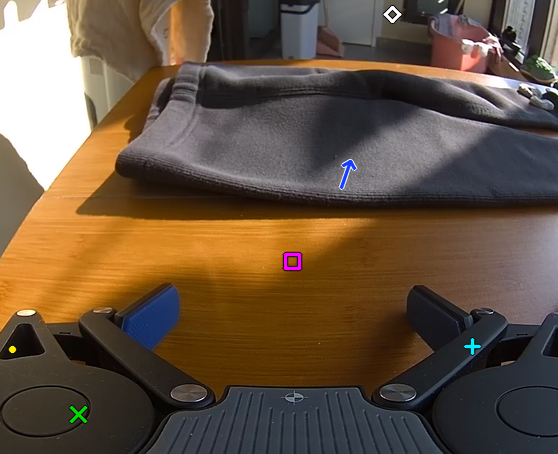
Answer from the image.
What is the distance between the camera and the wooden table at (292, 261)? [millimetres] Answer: 176 mm from the camera.
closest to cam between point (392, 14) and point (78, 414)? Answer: point (78, 414)
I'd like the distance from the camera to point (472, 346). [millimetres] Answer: Looks like 75 mm.
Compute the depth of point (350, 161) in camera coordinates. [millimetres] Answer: Roughly 228 mm.
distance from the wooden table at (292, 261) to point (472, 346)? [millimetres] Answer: It's about 110 mm.
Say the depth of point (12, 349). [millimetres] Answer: It's about 72 mm away.
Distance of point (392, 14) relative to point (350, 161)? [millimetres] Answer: About 2481 mm apart.
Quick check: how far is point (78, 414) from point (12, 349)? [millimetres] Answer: Close to 41 mm.
